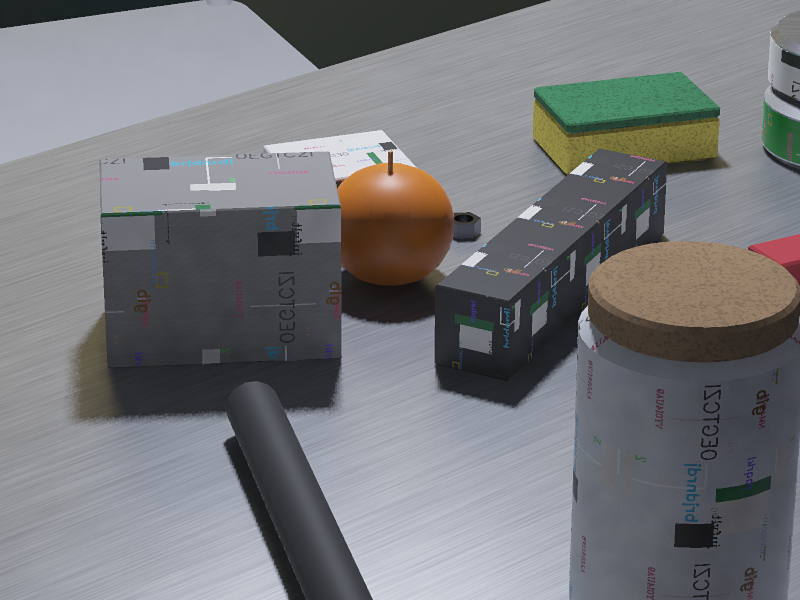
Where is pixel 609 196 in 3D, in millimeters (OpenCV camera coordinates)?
(107, -53, 1436)

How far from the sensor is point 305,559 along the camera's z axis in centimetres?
115.2

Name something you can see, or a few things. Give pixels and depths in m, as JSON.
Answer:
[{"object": "jar", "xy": [686, 426], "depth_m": 1.070}, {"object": "box", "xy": [546, 264], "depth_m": 1.361}]

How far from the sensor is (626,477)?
1.090m

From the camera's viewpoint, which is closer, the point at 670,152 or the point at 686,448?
the point at 686,448

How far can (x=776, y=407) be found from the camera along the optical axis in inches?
42.50

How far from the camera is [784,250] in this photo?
1437mm

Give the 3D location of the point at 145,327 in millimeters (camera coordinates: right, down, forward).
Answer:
(-122, 13, 1345)

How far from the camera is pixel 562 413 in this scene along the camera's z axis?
1.314 meters

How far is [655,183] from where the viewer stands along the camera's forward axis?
4.820ft

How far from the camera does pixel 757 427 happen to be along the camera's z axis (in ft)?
3.534

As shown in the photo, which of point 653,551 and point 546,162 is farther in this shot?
point 546,162

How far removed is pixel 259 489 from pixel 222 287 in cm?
14.7

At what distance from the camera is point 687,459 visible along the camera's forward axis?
1077 millimetres

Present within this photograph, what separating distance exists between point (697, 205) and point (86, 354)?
14.36 inches

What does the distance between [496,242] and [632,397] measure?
32.0cm

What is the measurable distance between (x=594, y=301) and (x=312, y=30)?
284.4 cm

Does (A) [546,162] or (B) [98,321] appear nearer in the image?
(B) [98,321]
